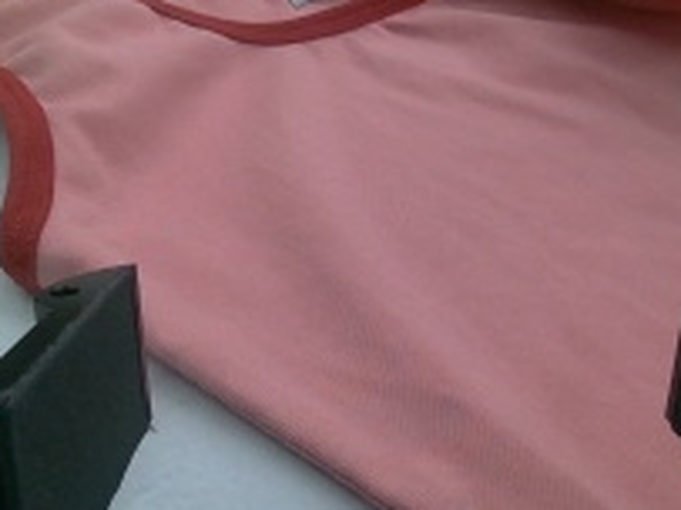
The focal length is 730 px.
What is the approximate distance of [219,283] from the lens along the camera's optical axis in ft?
0.530

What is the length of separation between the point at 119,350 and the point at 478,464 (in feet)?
0.235

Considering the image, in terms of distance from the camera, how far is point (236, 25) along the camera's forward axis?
0.247 metres

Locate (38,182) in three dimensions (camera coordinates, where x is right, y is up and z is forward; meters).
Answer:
(-0.067, 0.016, 0.163)

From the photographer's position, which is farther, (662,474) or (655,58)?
(655,58)

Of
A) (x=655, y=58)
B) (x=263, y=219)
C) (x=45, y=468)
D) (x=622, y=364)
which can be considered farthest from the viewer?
(x=655, y=58)

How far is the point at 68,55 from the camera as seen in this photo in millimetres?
226

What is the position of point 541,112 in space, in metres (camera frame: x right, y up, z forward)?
(0.062, 0.044, 0.227)

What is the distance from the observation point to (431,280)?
0.168 m

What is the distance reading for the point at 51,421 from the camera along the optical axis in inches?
2.94

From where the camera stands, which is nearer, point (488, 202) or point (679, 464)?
point (679, 464)

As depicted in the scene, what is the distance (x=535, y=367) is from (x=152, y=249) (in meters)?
0.089

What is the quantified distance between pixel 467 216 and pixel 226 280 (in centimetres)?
6.5

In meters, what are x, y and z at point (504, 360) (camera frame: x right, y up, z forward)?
(0.035, -0.022, 0.153)

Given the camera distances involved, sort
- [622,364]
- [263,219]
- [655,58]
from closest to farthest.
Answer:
[622,364] → [263,219] → [655,58]

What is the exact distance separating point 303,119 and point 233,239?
55 mm

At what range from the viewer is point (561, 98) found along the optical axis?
234 millimetres

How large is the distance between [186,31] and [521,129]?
0.371 ft

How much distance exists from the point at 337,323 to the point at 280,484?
0.132 feet

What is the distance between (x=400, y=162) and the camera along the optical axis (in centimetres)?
20.1

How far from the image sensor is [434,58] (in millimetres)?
247

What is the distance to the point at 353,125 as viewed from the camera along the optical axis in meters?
0.213
